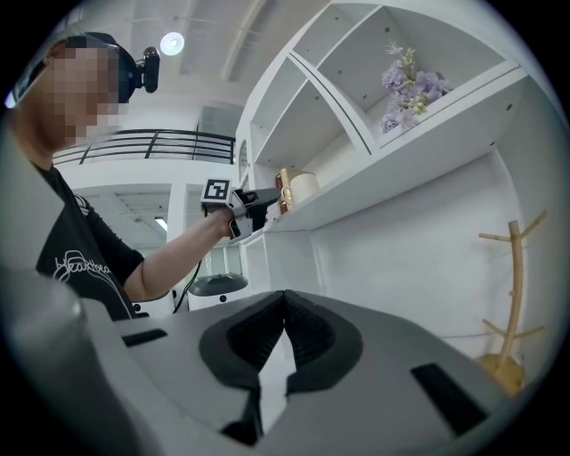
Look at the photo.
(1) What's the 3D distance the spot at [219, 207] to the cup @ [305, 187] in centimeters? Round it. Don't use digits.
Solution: Twenty-three centimetres
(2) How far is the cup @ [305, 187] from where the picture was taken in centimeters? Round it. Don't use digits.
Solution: Thirty-six centimetres
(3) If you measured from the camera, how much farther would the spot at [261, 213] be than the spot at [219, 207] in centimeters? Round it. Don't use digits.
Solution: Seven centimetres
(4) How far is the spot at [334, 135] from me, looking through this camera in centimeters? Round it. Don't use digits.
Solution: Forty-six centimetres
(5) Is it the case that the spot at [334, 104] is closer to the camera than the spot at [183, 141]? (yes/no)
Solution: Yes
